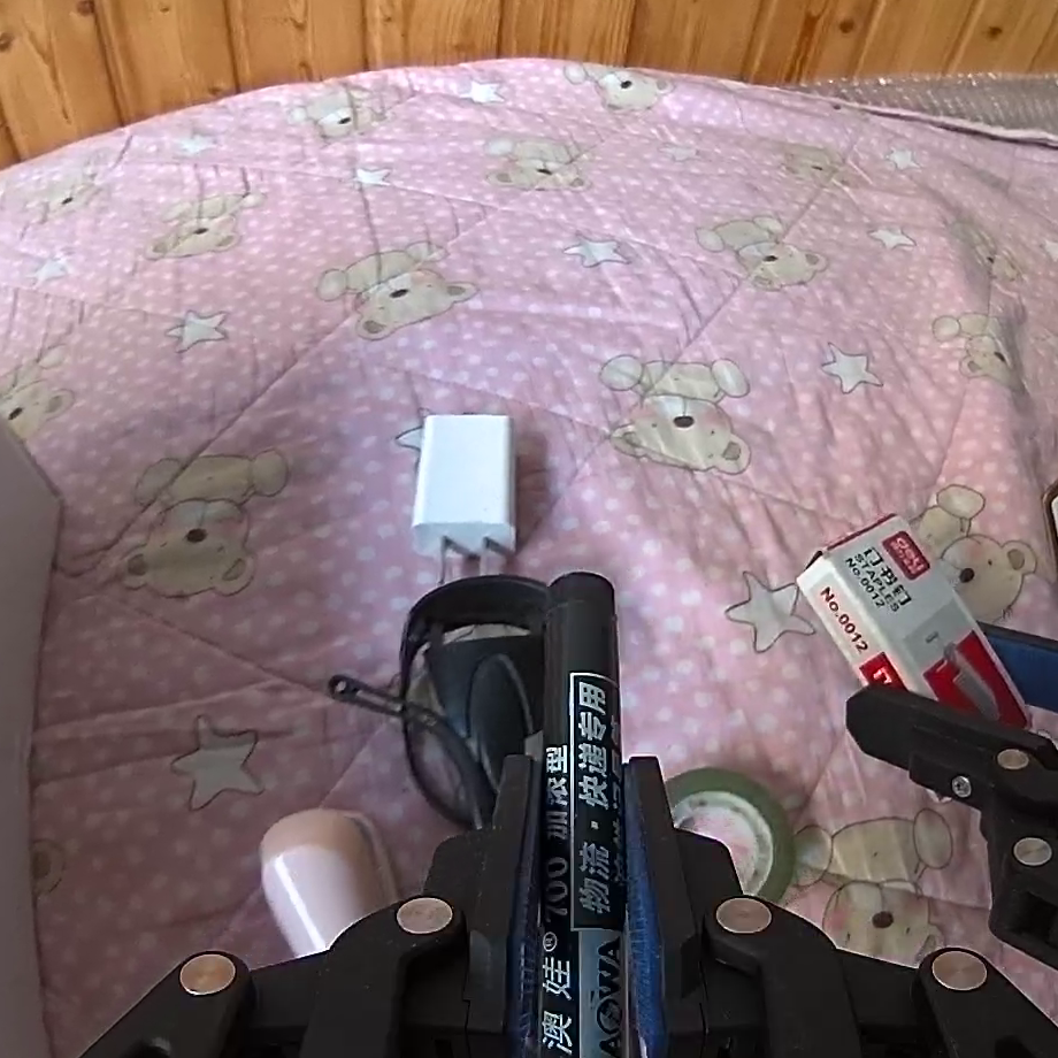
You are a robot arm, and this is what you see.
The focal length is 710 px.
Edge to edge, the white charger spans three centimetres.
